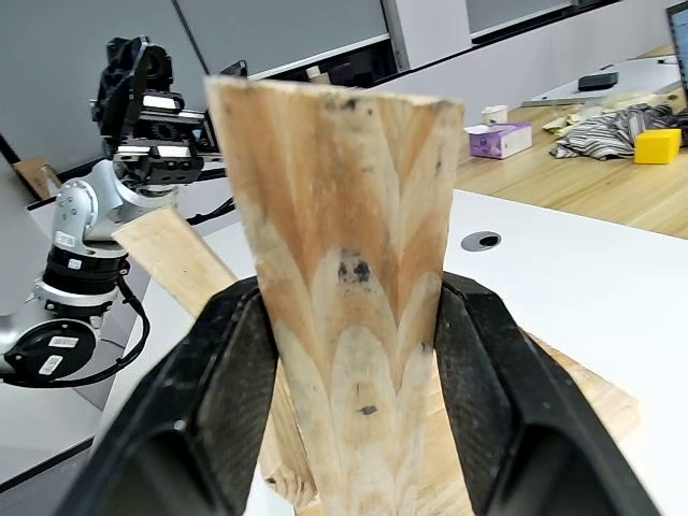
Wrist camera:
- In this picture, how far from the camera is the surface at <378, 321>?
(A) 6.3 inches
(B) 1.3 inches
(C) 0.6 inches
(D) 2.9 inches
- (D) 2.9 inches
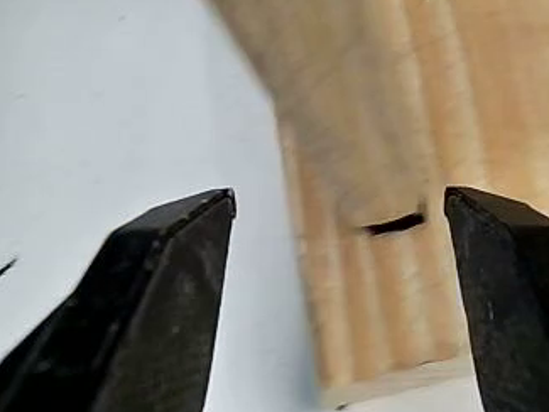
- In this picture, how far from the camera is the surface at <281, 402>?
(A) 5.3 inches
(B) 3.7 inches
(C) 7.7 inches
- (A) 5.3 inches
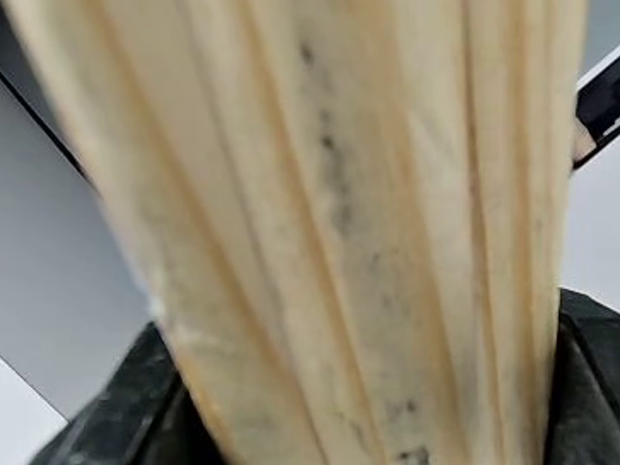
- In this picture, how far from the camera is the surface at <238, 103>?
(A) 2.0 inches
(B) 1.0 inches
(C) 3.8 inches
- (A) 2.0 inches
